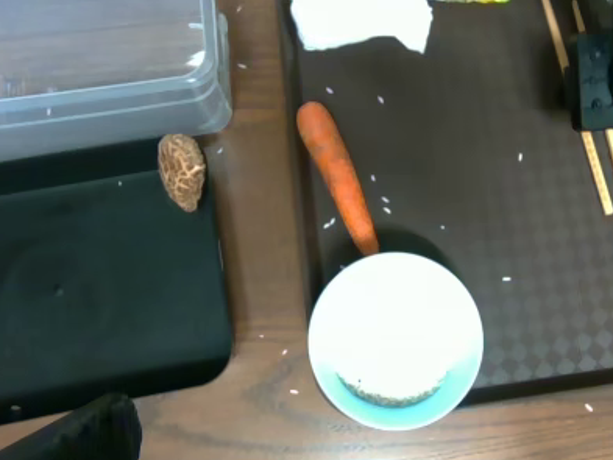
**Question:** how wide the bowl near x=396, y=295 is?
**Answer:** 11.9 cm.

**Question:** Camera-to-carrot near x=317, y=125 range?
**Answer:** 39.9 cm.

**Question:** Depth of the bowl near x=396, y=295 from the viewer?
**Answer:** 37.6 cm.

